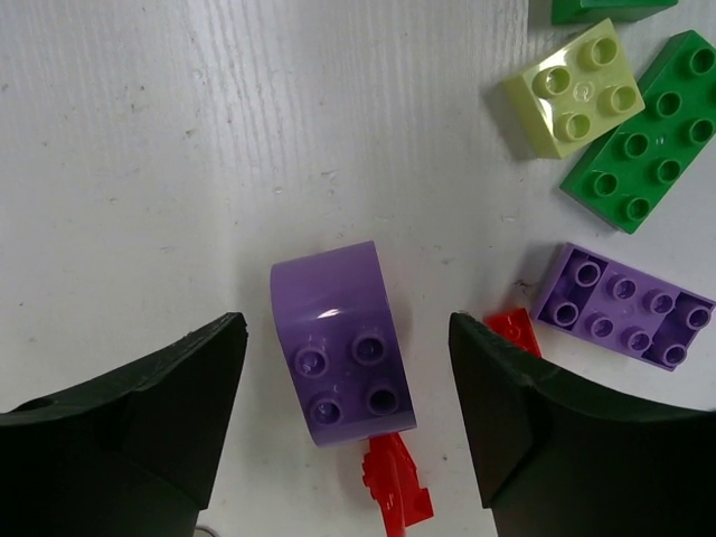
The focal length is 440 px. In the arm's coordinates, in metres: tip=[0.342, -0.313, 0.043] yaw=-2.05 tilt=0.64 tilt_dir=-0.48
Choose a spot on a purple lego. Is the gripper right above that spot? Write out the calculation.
Purple lego: at (329, 299)
Spot straight below the gripper: (344, 322)
Gap right in the image ≈ -0.003 m
Gap up in the image ≈ 0.018 m
Image right, in the arm's axes = (cos(yaw), sin(yaw)) = (cos(-2.05), sin(-2.05)) = (-0.461, -0.887)
Image up, in the arm's axes = (-sin(yaw), cos(yaw)) = (0.887, -0.461)
Move = gap right * image right + gap up * image up = -0.003 * (-0.461, -0.887) + 0.018 * (0.887, -0.461) = (0.017, -0.006) m
Goal = tip + move = (0.342, -0.313) + (0.017, -0.006) = (0.359, -0.319) m
Distance to move = sqrt(0.017^2 + (-0.006)^2) = 0.018 m
Lined up (within 0.02 m)? 0.018 < 0.02, so yes
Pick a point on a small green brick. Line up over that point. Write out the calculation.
Small green brick: at (622, 176)
Spot straight below the gripper: (344, 322)
Gap right in the image ≈ 0.099 m
Gap up in the image ≈ 0.047 m
Image right, in the arm's axes = (cos(yaw), sin(yaw)) = (cos(-2.05), sin(-2.05)) = (-0.461, -0.887)
Image up, in the arm's axes = (-sin(yaw), cos(yaw)) = (0.887, -0.461)
Move = gap right * image right + gap up * image up = 0.099 * (-0.461, -0.887) + 0.047 * (0.887, -0.461) = (-0.004, -0.109) m
Goal = tip + move = (0.342, -0.313) + (-0.004, -0.109) = (0.338, -0.422) m
Distance to move = sqrt((-0.004)^2 + (-0.109)^2) = 0.109 m
Lined up to begin with (within 0.02 m)? 0.109 >= 0.02, so no
